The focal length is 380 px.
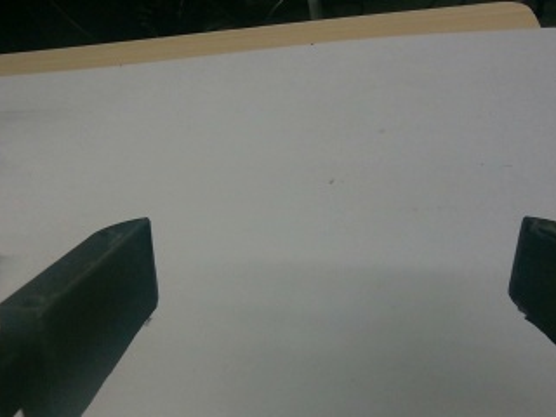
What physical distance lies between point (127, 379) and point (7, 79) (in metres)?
0.41

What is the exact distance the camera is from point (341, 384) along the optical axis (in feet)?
0.51

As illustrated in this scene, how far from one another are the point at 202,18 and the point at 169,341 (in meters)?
2.01

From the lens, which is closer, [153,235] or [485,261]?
[485,261]

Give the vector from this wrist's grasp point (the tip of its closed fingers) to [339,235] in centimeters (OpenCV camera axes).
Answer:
(1.9, 0.8, 9.0)

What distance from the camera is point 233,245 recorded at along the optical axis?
0.21 meters

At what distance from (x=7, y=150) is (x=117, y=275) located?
1.079 feet

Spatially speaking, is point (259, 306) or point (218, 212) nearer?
point (259, 306)

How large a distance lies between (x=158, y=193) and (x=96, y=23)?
4.784ft

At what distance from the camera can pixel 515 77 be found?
25.1 cm

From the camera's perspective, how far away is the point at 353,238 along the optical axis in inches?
7.81

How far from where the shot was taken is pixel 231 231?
0.22 meters

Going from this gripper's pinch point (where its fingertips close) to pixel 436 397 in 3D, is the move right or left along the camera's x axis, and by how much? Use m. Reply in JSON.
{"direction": "right", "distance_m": 0.048}

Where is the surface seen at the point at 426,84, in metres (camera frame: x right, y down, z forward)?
(0.107, -0.090, 0.266)

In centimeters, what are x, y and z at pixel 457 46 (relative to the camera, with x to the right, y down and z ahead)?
(14.1, -12.8, 28.8)

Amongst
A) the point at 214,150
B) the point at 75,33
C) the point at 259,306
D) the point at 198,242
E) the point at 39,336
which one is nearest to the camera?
the point at 39,336

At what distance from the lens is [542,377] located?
140 mm

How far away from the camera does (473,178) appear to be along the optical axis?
206 mm

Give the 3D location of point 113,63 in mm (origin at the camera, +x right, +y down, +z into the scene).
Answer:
(-191, -169, 448)

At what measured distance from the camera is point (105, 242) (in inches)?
3.14

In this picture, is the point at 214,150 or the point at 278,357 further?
the point at 214,150

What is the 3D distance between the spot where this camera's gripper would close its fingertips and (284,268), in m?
0.09

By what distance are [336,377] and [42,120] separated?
0.34 metres

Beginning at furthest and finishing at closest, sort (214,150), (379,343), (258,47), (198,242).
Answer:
(258,47) > (214,150) > (198,242) > (379,343)

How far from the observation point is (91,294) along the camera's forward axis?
71 millimetres

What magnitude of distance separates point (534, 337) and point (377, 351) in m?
0.06

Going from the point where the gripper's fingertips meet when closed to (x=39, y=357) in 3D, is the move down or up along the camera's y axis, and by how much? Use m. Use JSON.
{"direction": "down", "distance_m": 0.017}
